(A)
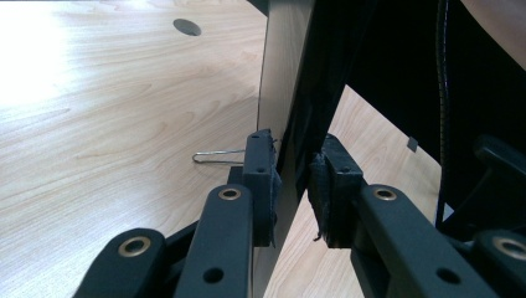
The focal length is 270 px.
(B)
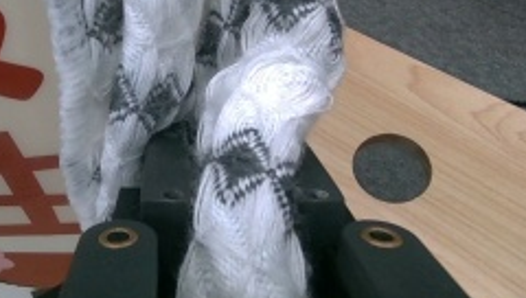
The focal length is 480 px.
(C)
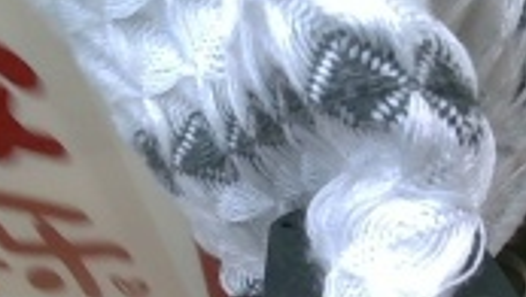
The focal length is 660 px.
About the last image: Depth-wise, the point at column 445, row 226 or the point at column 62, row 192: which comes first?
Looks like the point at column 445, row 226.

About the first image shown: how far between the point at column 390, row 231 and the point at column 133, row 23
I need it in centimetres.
Straight line: 46.3 cm.

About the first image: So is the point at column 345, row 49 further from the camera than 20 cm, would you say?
Nope

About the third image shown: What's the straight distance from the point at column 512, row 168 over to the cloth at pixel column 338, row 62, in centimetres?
Somewhere around 2.9 cm.

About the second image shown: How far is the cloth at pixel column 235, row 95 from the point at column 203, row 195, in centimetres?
Somewhere around 1.7 cm.

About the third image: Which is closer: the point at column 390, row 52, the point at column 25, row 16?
The point at column 390, row 52 sits closer.

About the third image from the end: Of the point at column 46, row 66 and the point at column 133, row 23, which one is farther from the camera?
My answer is the point at column 133, row 23.

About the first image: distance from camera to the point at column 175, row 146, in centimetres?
The point at column 175, row 146 sits about 30.3 cm away.

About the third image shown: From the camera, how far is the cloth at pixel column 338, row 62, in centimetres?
7.2 cm from the camera.

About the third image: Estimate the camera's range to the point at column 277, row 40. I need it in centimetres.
About 7.4 cm from the camera.

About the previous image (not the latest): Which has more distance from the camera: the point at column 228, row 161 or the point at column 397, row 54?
The point at column 397, row 54 is farther.

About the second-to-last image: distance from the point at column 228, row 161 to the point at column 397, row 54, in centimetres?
Approximately 32.5 cm.

